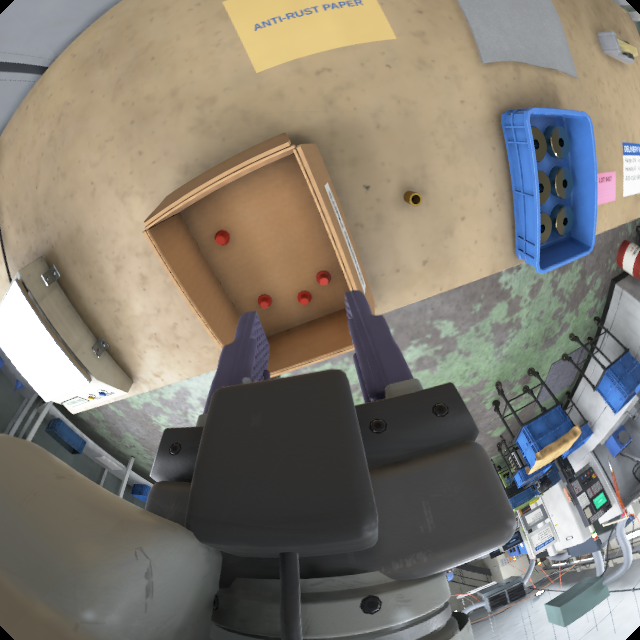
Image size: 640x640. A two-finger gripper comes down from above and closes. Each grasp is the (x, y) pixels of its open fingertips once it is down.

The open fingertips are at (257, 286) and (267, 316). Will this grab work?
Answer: Yes

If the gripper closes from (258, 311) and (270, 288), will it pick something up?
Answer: No

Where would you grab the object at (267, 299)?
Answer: [[253, 291], [277, 311]]

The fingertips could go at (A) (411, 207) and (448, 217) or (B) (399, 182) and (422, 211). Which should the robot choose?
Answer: B

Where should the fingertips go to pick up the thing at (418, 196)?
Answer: [[406, 210], [414, 185]]

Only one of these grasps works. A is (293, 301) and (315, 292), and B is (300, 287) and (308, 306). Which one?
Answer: A

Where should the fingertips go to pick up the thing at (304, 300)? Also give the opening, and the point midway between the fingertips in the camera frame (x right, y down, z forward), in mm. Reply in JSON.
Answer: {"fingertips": [[292, 302], [317, 291]], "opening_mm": 43, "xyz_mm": [-24, -36, 416]}

